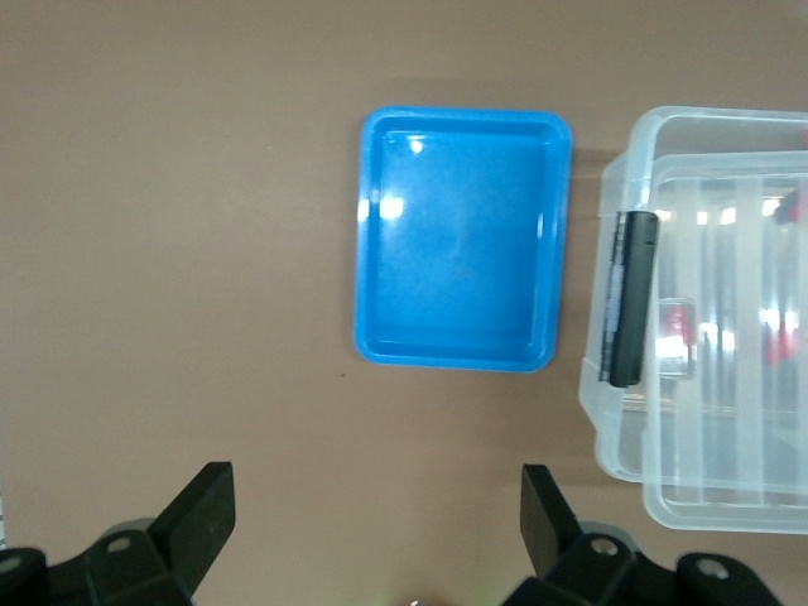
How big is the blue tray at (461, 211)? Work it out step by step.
True span ≈ 32.8 cm
Edges: (453, 366), (468, 110)
Apparent span = √((468 - 453)² + (366 - 110)²) = 256 px
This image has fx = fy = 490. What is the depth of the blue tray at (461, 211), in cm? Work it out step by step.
Depth = focal length × true span / apparent span = 490 × 32.8 / 256 = 62.8 cm
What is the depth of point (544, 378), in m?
0.68
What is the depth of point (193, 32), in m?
0.64
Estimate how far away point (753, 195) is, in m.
0.63
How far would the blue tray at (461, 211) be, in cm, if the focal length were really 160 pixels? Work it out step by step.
Depth = focal length × true span / apparent span = 160 × 32.8 / 256 = 20.5 cm
